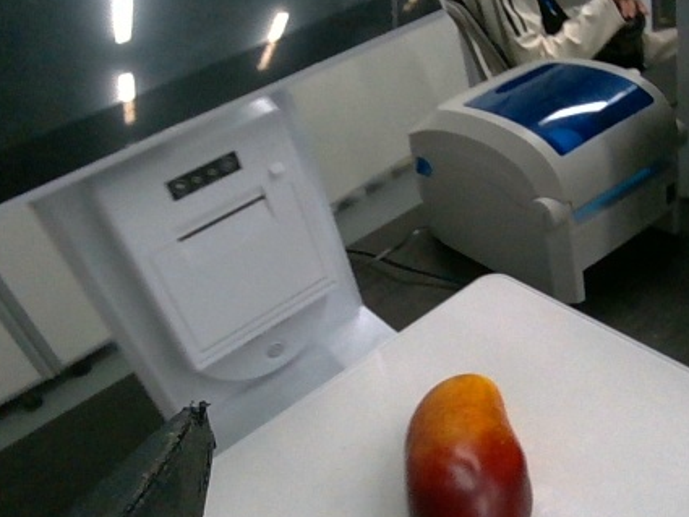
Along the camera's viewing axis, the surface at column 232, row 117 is seventeen inches out.
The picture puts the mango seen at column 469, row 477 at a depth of twelve inches.
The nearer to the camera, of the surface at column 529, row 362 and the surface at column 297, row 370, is the surface at column 529, row 362.
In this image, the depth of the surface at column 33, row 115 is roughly thirteen inches.
